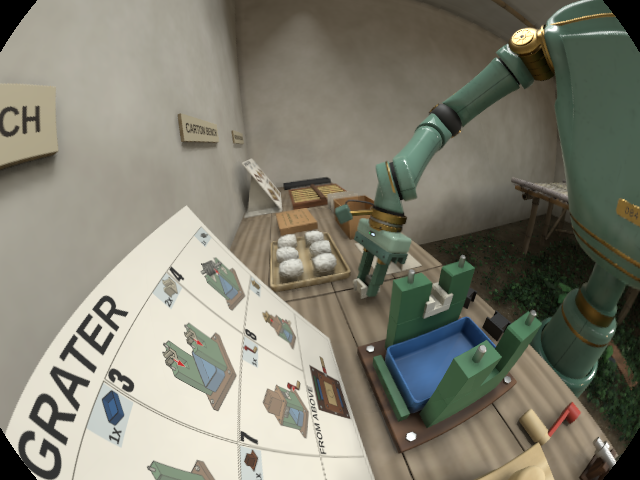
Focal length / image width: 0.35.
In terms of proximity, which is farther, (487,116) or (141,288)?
(487,116)

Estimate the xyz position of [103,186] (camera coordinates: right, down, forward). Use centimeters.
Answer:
(-26.2, -6.5, 17.4)

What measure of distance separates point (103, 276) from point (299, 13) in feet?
6.750

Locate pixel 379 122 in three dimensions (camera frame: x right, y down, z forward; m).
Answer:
(0.487, -0.961, 1.611)

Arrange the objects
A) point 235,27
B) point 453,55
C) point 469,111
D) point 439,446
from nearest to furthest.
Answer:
point 439,446 < point 469,111 < point 235,27 < point 453,55

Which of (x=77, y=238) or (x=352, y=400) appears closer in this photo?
(x=77, y=238)

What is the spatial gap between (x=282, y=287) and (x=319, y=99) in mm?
1523

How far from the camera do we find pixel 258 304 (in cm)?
24.1

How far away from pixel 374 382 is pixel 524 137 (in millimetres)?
3542

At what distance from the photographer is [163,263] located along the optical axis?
14.5cm

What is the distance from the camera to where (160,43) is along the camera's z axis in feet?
0.807

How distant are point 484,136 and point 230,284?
275.1 cm

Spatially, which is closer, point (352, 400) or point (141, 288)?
point (141, 288)

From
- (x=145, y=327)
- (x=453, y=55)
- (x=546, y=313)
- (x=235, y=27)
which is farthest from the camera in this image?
(x=453, y=55)

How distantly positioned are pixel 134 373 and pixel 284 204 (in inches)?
45.10

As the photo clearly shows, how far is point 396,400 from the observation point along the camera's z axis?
8.25 inches

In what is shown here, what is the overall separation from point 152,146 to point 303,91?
1481 millimetres

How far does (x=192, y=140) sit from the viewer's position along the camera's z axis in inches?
18.12

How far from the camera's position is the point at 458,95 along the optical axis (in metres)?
0.375

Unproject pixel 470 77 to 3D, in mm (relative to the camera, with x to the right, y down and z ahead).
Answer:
(1567, -1692, 1510)

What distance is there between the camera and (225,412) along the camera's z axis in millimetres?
104

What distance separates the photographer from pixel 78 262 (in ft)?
0.419

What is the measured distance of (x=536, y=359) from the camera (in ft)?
0.694
